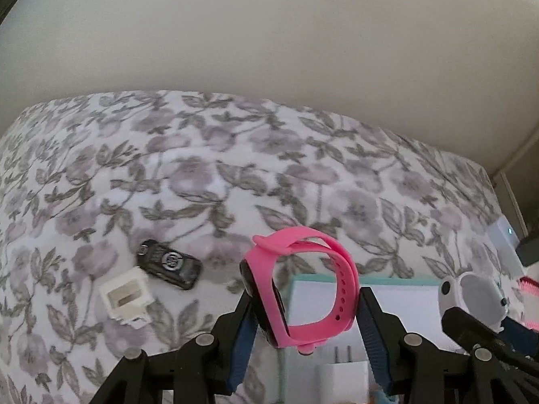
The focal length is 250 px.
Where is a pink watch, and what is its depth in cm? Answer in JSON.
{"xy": [287, 241], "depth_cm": 9.4}
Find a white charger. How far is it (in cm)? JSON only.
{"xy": [343, 381], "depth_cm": 18.0}
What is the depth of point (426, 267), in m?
0.289
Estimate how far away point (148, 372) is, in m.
0.060
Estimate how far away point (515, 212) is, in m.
0.422
